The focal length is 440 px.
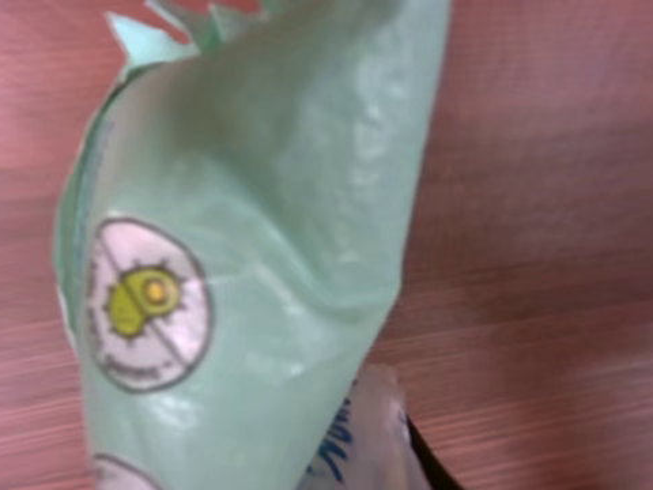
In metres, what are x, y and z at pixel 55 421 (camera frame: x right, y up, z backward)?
(-0.107, -0.070, -0.165)

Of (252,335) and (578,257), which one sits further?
(578,257)

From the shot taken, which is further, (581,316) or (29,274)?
(581,316)

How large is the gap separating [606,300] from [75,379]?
22.8 cm

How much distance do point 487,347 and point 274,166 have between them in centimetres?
16.7

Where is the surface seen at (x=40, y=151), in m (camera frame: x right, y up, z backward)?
(-0.090, 0.029, -0.131)

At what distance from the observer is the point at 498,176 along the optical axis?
0.17 metres

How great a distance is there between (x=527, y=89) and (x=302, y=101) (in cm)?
12.4

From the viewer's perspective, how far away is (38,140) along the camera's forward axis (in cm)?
13.0

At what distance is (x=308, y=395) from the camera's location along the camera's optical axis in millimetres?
70

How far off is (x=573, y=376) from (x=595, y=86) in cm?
13.5

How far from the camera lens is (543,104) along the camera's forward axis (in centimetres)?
16.6

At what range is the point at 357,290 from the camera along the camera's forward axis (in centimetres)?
7.3

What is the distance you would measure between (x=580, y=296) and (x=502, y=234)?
54 millimetres

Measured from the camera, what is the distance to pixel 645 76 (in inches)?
6.74

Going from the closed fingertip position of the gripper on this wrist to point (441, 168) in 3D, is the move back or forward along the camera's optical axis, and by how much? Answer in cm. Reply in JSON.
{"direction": "forward", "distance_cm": 7.1}

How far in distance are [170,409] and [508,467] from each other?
23.0 centimetres

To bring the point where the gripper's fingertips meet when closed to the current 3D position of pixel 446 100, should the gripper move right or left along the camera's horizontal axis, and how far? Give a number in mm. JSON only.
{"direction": "right", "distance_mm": 50}

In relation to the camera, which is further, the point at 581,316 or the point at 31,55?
the point at 581,316

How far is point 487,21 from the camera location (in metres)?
0.15

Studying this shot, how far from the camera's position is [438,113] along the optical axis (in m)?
0.16

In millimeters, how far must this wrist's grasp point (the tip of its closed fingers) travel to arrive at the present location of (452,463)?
168

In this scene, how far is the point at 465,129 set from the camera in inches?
6.38

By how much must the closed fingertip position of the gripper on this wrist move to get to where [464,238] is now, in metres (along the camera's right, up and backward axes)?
(0.062, 0.036, -0.084)

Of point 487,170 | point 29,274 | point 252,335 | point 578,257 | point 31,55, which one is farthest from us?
point 578,257

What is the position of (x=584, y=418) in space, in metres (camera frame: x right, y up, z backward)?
(0.132, -0.089, -0.236)

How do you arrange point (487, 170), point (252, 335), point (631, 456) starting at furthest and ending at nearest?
point (631, 456) → point (487, 170) → point (252, 335)
